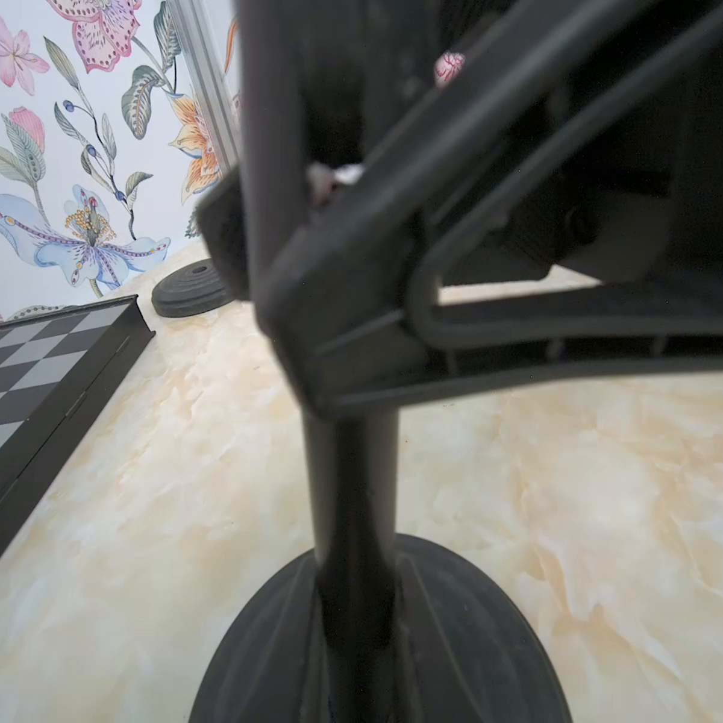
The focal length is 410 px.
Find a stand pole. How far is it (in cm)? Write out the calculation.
Position in the image: (351, 598)
Endpoints: (318, 568), (393, 566)
Span in the image = √((393 - 318)² + (568 - 566)²) = 75 px
Physical span ≈ 1.4 cm
Distance = focal length × physical span / span in the image = 410 × 1.4 / 75 = 7.7 cm
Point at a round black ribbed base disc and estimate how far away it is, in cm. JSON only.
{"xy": [191, 292], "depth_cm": 40.3}
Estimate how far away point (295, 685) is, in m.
0.06
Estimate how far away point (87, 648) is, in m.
0.16
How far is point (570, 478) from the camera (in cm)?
18.1
